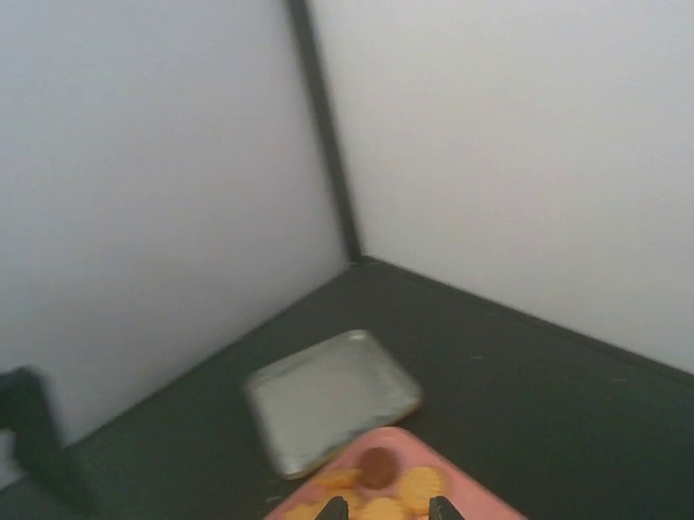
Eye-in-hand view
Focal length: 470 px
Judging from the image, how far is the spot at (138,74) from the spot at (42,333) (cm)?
36.3
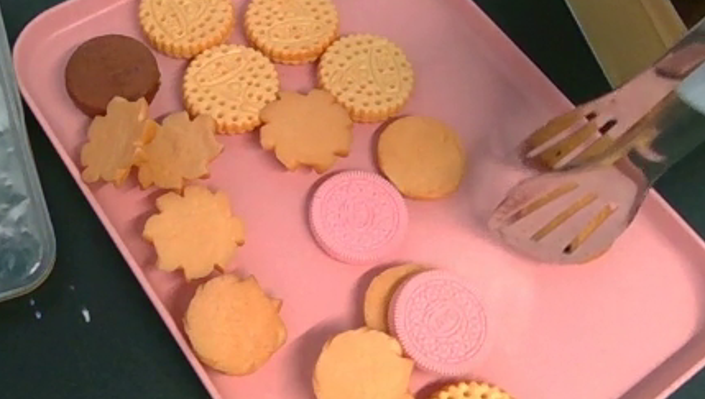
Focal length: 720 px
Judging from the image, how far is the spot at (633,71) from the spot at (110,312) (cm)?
27.2
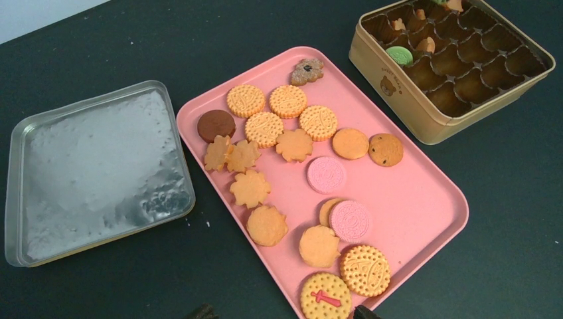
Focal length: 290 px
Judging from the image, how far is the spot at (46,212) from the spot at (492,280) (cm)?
46.9
